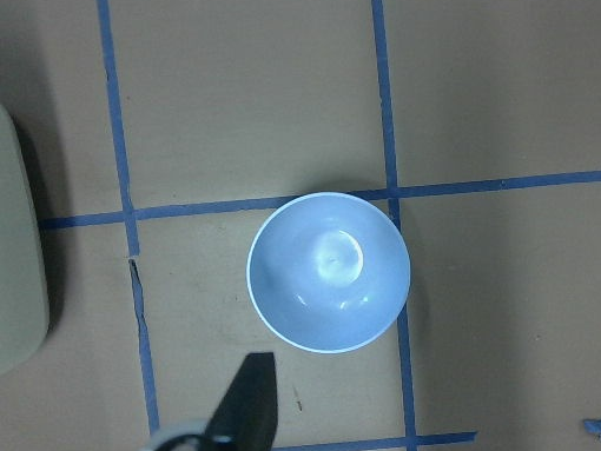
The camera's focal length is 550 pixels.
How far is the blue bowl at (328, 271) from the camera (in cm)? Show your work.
Real size ≈ 13.5 cm
Edges: (246, 273), (409, 273)
Size in the image = 409 − 246 = 163 px
Distance from the camera = focal length × real size ÷ size in the image = 550 × 13.5 ÷ 163 = 45.6 cm
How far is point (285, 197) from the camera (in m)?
0.499
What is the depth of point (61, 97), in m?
0.481
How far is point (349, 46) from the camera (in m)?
0.487
